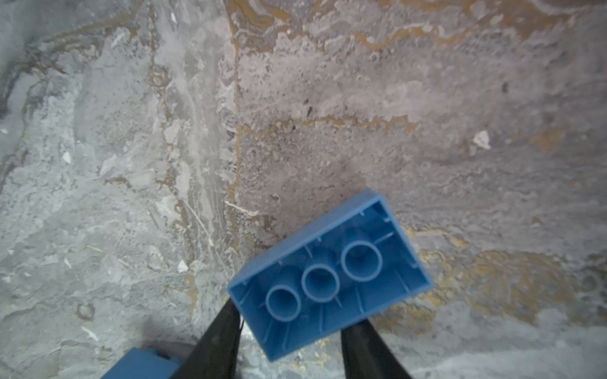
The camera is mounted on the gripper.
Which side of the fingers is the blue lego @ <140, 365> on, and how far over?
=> Left 76 mm.
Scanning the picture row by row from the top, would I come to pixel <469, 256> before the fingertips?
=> Yes.
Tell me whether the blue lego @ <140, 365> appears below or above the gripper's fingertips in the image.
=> Below.
